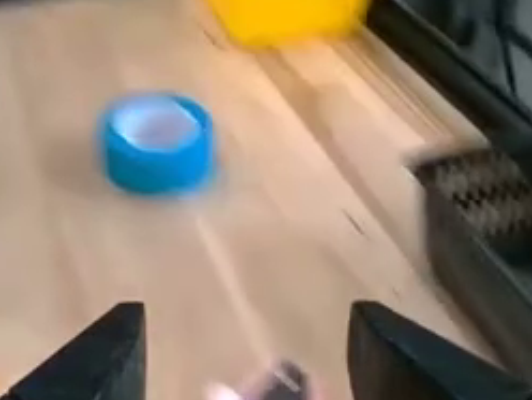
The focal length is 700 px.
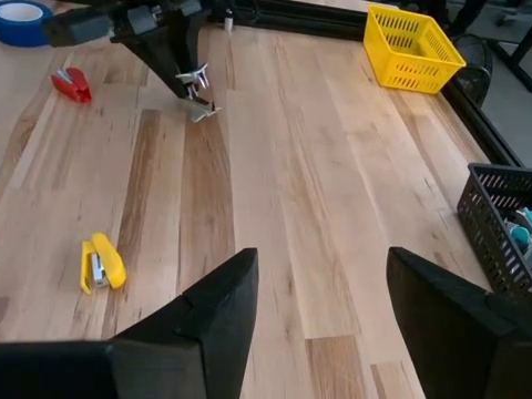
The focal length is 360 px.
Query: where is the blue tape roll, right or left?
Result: left
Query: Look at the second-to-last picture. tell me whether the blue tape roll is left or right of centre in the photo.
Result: left
